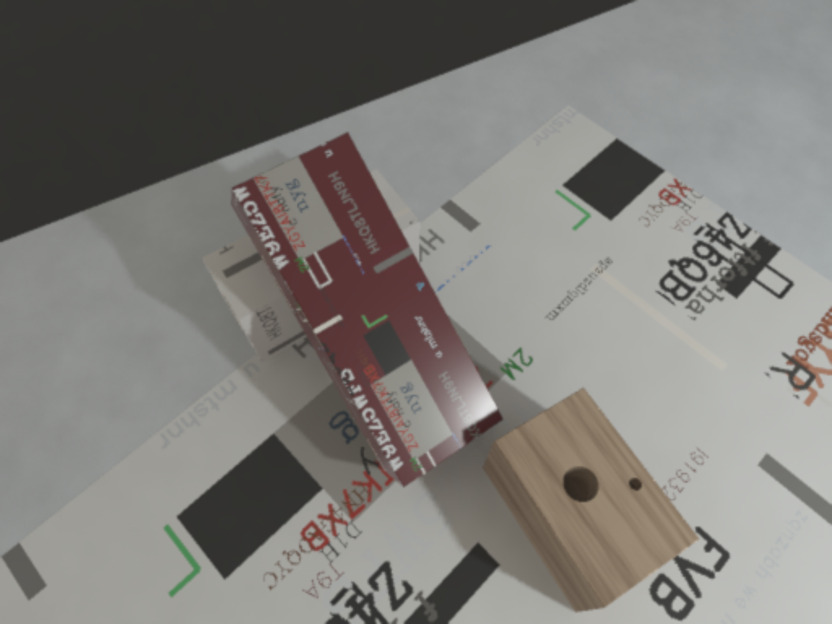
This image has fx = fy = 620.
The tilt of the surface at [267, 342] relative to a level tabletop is 90°.
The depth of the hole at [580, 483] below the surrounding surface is 1 inch.
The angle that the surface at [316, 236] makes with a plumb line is 59°.
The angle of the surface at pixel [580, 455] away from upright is 90°.
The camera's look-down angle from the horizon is 62°.
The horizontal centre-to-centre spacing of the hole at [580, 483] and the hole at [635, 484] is 1 inch.
